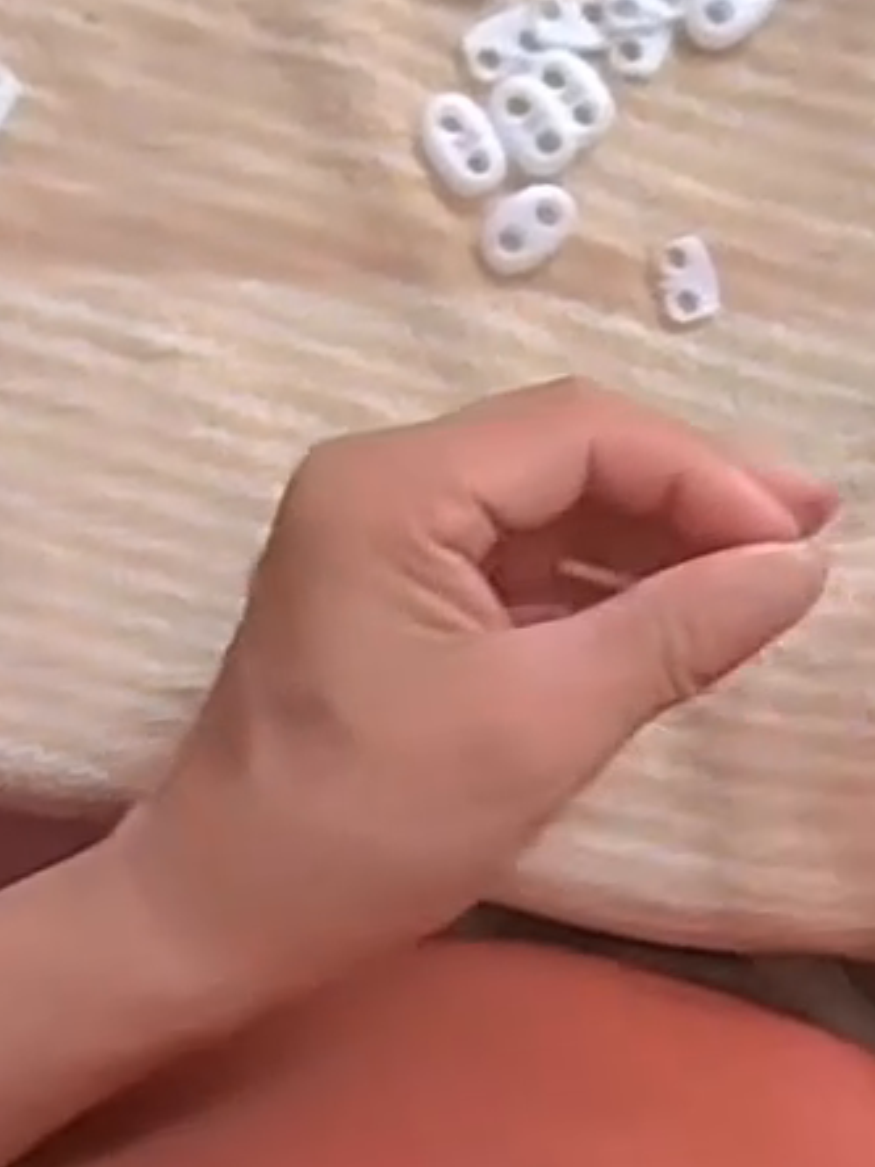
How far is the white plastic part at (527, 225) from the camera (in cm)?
37.1
